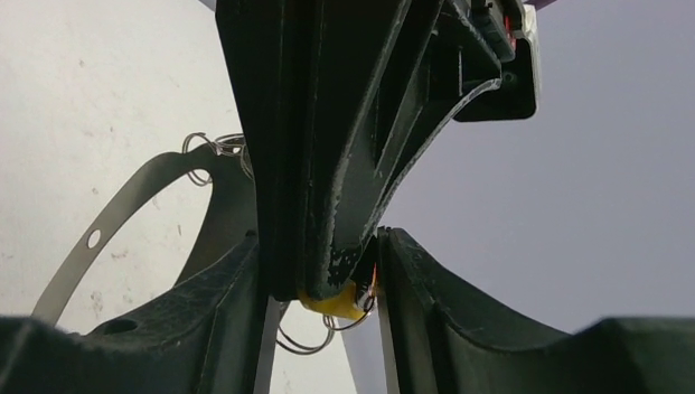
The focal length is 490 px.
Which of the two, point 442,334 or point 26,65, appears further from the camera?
point 26,65

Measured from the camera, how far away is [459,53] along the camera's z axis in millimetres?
154

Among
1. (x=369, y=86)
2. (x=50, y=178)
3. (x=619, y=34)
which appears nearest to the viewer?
(x=369, y=86)

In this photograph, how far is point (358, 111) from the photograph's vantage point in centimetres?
10.1

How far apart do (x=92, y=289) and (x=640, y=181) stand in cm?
69.7

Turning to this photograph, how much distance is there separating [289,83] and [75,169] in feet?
1.24

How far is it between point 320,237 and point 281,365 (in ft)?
1.80

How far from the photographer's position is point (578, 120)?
2.412ft

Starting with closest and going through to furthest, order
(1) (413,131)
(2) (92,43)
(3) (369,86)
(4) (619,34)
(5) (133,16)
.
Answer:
(3) (369,86) < (1) (413,131) < (2) (92,43) < (5) (133,16) < (4) (619,34)

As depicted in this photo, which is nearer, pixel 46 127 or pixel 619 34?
pixel 46 127

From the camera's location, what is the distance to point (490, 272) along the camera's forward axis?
0.77 meters

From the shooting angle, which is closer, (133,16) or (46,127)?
(46,127)

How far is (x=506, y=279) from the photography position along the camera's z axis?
2.494ft

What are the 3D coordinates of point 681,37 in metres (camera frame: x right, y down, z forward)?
(0.471, -0.225, 0.677)

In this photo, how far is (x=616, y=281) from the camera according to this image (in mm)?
694

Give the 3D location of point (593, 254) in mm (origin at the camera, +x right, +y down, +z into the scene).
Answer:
(355, 83, 711)

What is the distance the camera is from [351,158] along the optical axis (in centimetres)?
11.0

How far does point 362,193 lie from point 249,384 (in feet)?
0.16

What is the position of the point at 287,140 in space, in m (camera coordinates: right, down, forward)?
(-0.014, -0.013, 0.111)

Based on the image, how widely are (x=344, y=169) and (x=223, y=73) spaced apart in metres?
0.69

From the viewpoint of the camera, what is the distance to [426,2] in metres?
0.12

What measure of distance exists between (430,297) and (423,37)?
0.07 metres

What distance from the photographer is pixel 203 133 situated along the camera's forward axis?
1.996ft
